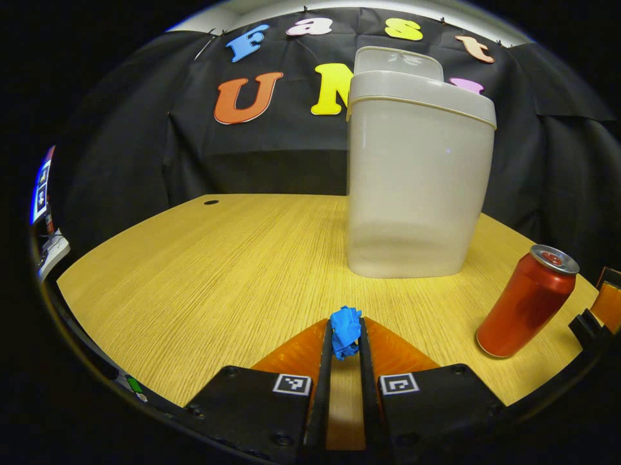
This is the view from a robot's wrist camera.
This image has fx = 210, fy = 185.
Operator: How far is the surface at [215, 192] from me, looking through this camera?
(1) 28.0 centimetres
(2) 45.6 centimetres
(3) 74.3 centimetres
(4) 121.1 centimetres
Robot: 3
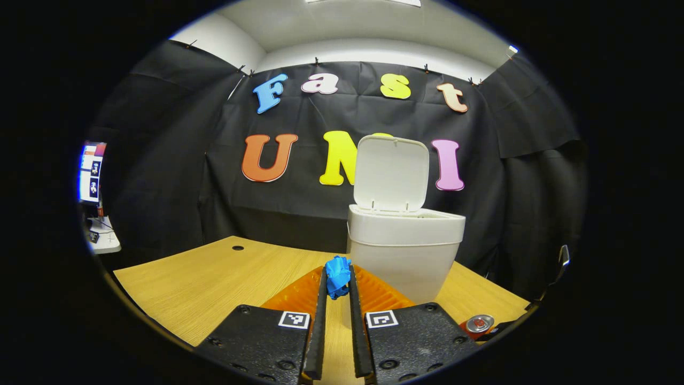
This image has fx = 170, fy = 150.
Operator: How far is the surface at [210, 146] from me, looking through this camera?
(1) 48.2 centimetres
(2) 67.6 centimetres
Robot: 2
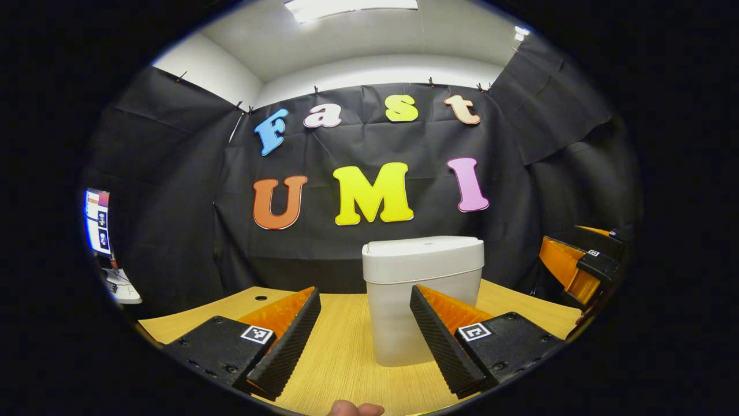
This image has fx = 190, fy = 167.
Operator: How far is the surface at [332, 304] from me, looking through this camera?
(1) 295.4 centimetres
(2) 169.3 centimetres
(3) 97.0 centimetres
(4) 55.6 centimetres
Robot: 4
